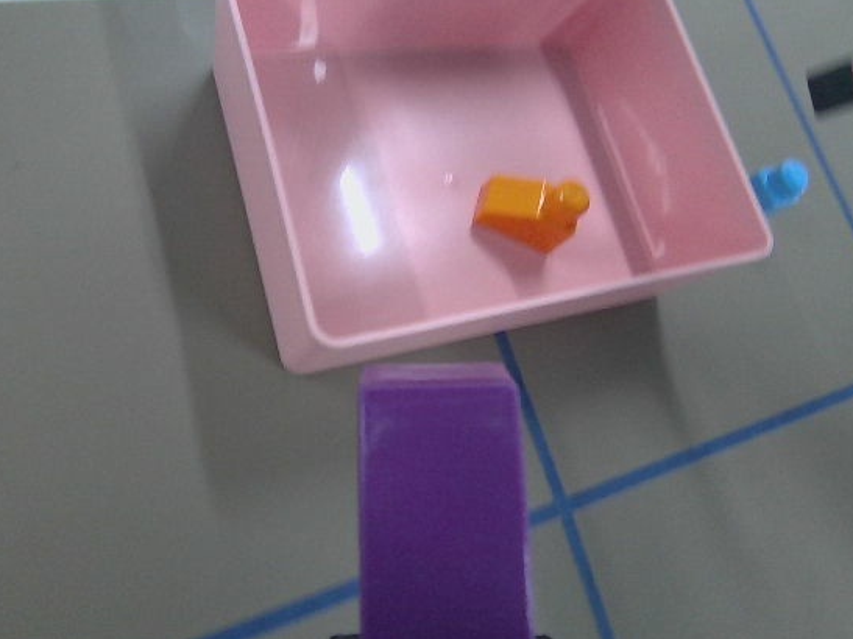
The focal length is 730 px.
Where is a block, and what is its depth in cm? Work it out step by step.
Pixel: (534, 212)
Opposite edges: (476, 210), (577, 218)
Span in pixels = √((577 − 476)² + (218 − 210)²) = 101 px
Real span ≈ 7.0 cm
Depth = focal length × real span ÷ span in pixels = 730 × 7.0 ÷ 101 = 50.6 cm
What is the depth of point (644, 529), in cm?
47.9
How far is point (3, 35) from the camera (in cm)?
44.7
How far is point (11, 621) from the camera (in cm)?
35.0
